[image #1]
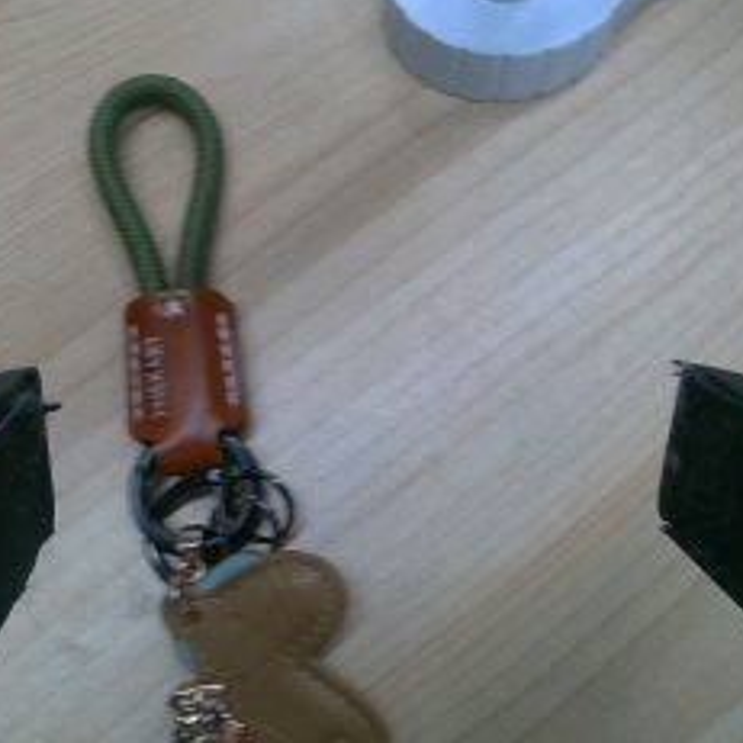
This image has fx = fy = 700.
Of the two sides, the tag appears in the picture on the left.
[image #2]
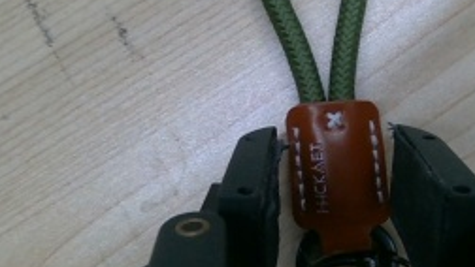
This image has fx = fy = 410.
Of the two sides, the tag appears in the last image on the right.
